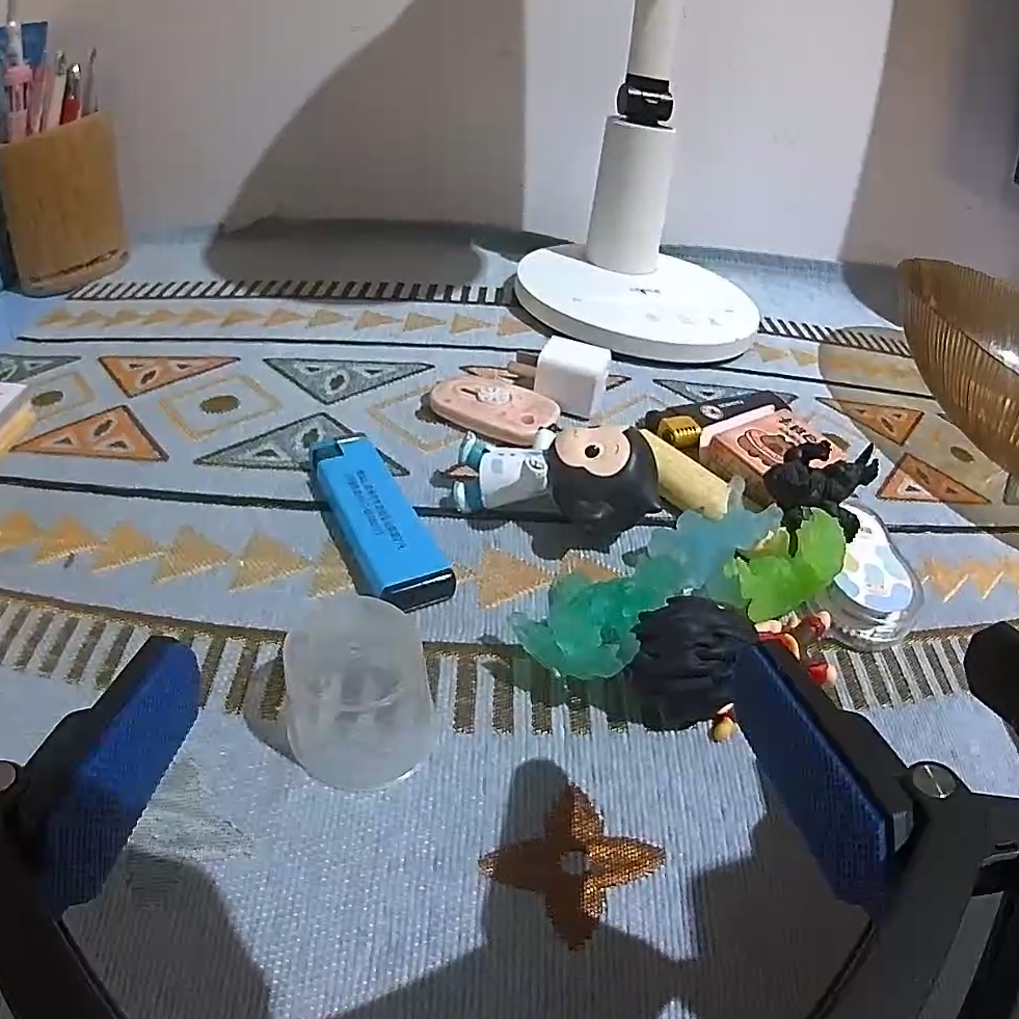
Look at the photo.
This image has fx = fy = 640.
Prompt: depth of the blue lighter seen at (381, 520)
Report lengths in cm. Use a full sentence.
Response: Seen from the camera, the blue lighter seen at (381, 520) lies at a depth of 20.6 cm.

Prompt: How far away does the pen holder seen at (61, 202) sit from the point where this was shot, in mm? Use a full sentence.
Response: The estimated depth of the pen holder seen at (61, 202) from the camera is 354 mm.

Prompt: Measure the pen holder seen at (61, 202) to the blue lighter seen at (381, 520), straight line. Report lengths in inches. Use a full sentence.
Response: The distance from the pen holder seen at (61, 202) to the blue lighter seen at (381, 520) is 13.9 in.

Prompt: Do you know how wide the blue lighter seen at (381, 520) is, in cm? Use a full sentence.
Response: The blue lighter seen at (381, 520) measures 2.8 cm across.

